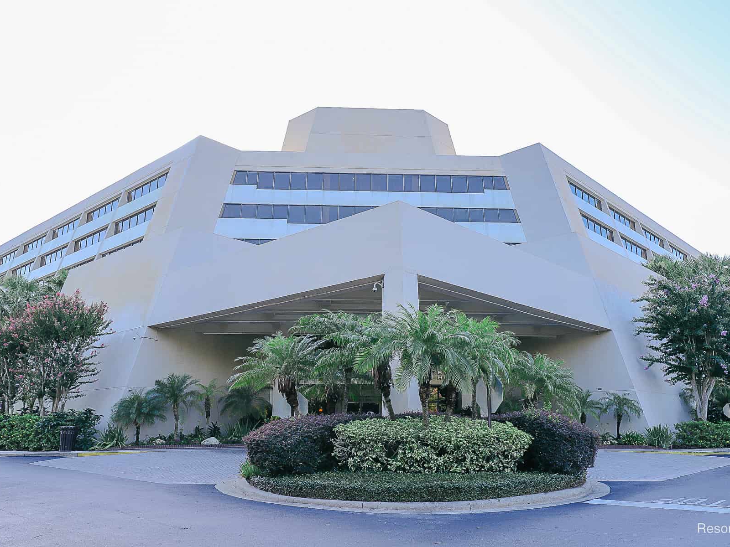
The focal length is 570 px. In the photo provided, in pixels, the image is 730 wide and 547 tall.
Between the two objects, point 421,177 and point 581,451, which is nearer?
point 581,451

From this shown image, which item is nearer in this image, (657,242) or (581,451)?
(581,451)

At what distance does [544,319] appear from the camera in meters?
25.8

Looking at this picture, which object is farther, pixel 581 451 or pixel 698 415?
pixel 698 415

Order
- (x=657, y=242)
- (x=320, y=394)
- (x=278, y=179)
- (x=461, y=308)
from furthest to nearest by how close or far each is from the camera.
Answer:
(x=657, y=242), (x=278, y=179), (x=461, y=308), (x=320, y=394)

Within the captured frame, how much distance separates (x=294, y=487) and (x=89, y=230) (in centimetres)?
3974

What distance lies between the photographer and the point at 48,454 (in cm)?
2221

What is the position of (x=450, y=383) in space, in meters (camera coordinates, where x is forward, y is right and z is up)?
(14.76, 2.23, -2.87)

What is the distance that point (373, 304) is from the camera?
25.7 meters

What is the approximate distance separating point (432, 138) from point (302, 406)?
2428cm

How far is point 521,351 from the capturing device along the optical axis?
2819 centimetres

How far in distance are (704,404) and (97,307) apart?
2909 cm

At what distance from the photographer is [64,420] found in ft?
78.1

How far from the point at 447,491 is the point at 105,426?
20.6 m

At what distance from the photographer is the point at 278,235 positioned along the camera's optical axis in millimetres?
35657

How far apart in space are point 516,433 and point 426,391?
2.17 meters

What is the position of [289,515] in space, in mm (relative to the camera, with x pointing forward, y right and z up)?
(9218, -1226, -3933)

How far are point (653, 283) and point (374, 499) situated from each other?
76.8 feet

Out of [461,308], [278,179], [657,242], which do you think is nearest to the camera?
[461,308]

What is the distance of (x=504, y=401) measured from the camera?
1090 inches

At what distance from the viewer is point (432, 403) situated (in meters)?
30.4

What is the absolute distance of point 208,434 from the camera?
29.1 meters

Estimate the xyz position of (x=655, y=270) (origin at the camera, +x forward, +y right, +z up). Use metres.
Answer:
(32.81, 16.89, 0.17)
